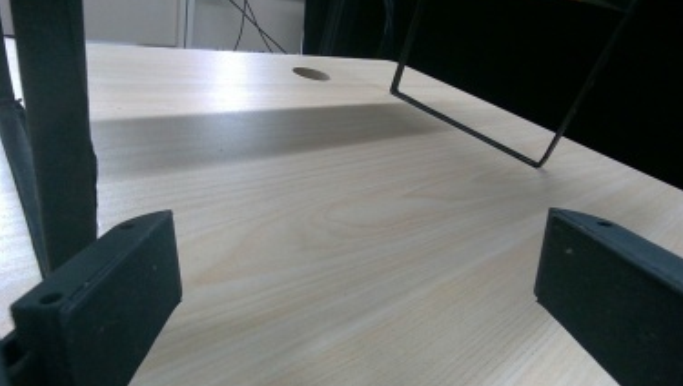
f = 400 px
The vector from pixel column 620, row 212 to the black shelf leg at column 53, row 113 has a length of 42.4 cm.
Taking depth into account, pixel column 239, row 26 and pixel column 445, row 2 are 84.0 cm apart.
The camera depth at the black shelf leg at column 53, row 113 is 8.7 cm.
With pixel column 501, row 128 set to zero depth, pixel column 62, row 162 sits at -41.5 cm.
